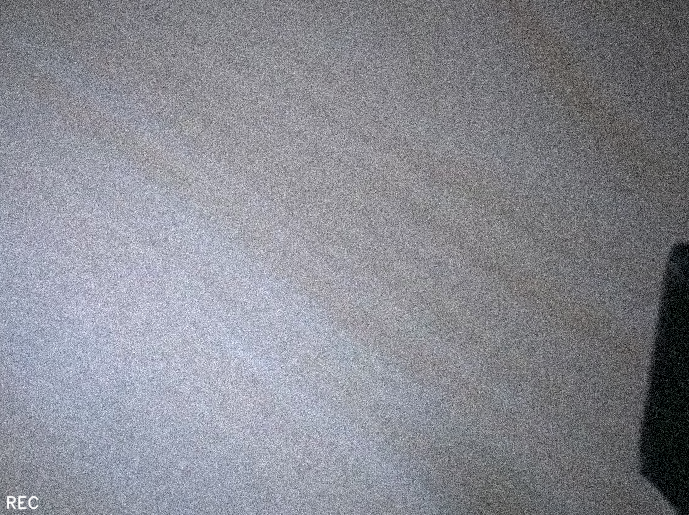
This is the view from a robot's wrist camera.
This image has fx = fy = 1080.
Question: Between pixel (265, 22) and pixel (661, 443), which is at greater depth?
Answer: pixel (265, 22)

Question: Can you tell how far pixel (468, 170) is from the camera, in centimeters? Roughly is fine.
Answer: It's 15 centimetres away.

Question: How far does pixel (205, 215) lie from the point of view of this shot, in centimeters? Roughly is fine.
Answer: Around 14 centimetres.

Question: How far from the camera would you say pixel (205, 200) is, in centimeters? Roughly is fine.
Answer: Estimated at 14 centimetres.

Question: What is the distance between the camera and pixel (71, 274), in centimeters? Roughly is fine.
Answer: I'd say 13 centimetres.

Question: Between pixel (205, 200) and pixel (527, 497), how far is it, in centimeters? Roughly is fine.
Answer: The distance is about 5 centimetres.

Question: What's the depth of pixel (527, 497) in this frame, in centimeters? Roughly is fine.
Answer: Depth: 13 centimetres.

